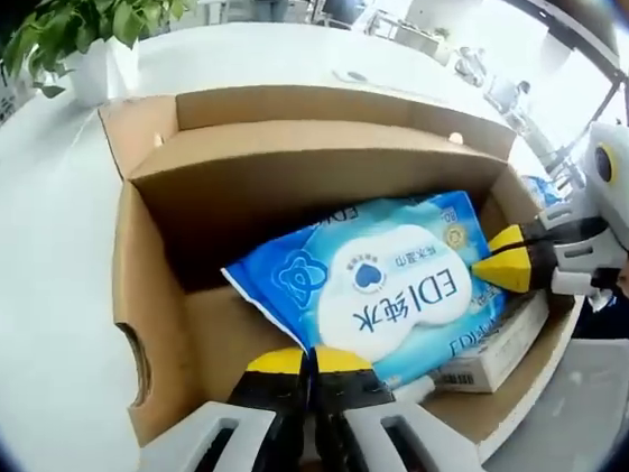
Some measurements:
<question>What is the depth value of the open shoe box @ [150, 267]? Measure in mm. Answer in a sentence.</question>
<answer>The open shoe box @ [150, 267] has a depth from the camera of 87 mm.</answer>
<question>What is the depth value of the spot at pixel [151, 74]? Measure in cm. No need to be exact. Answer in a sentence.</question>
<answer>The depth of the spot at pixel [151, 74] is 30 cm.</answer>
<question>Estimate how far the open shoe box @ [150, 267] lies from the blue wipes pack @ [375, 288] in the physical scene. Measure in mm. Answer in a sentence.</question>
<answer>The segment joining the blue wipes pack @ [375, 288] and the open shoe box @ [150, 267] has a length of 116 mm.</answer>
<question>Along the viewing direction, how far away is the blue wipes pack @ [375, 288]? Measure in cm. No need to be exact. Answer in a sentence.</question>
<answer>The blue wipes pack @ [375, 288] appears at a camera distance of 13 cm.</answer>
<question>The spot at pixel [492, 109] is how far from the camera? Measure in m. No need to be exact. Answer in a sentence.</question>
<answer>The estimated depth of the spot at pixel [492, 109] from the camera is 0.61 m.</answer>
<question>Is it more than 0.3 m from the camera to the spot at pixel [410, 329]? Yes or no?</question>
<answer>No.</answer>
